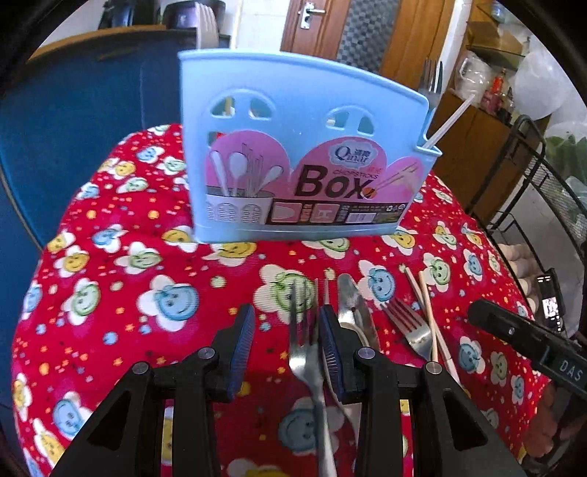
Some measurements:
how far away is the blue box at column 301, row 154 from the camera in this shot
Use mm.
119
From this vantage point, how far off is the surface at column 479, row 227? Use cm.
27.1
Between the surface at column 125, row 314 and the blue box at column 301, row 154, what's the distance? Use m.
0.143
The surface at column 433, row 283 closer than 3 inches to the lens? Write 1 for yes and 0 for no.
0
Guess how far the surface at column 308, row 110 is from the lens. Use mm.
100
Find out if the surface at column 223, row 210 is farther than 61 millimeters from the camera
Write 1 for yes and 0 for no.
1
